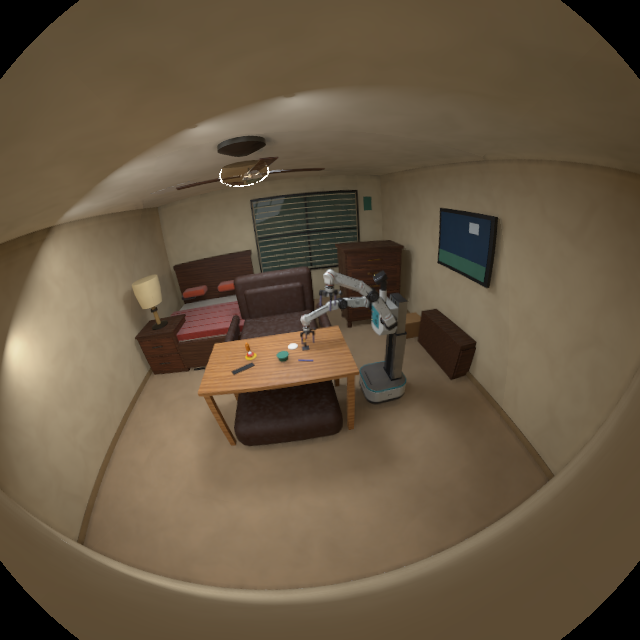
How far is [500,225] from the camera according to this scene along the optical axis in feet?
6.116

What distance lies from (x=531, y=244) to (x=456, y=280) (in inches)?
52.19

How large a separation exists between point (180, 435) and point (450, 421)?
3123 mm

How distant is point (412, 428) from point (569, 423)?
1669mm

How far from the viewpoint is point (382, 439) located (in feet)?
7.243

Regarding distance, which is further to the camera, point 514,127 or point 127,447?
point 127,447

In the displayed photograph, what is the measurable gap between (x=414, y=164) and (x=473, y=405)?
329.3cm

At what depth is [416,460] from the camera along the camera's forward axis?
1.921 meters

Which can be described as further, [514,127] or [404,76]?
[514,127]

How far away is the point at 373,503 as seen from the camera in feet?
5.271

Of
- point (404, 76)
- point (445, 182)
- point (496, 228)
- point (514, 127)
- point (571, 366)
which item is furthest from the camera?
point (445, 182)

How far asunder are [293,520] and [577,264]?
3.109 meters

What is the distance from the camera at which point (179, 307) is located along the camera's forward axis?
16.092ft

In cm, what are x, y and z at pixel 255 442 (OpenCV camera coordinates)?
(-64.1, 121.8, 213.0)

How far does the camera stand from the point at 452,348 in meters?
2.731

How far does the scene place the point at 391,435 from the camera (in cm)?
223.5

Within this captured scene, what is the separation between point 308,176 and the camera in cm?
419.6

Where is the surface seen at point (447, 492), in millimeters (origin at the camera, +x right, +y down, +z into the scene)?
(1133, 1534, 1548)

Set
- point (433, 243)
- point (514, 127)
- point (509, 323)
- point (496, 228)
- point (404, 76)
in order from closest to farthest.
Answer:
point (404, 76) < point (514, 127) < point (496, 228) < point (509, 323) < point (433, 243)

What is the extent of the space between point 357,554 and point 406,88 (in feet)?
9.303

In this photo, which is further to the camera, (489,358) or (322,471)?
(489,358)

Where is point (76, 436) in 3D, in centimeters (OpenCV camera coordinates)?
(-264.3, 126.5, 142.3)

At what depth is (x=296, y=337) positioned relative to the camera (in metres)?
2.514
